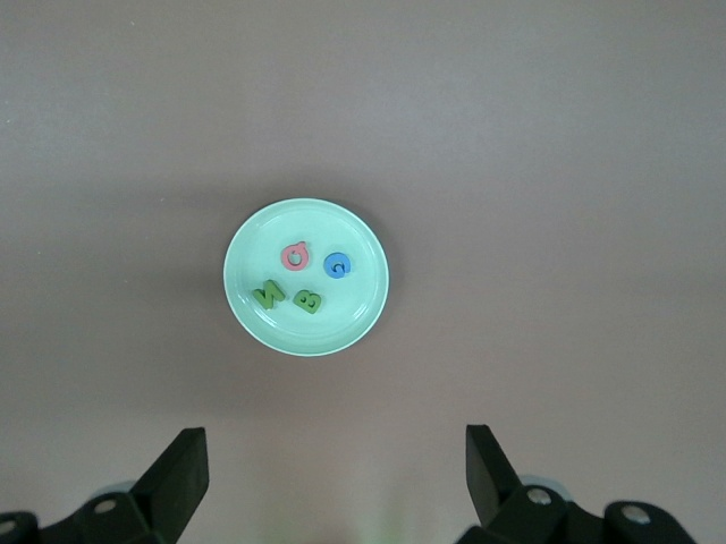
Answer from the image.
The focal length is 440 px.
Is the plate's width bigger than 44 centimetres?
Options: No | Yes

No

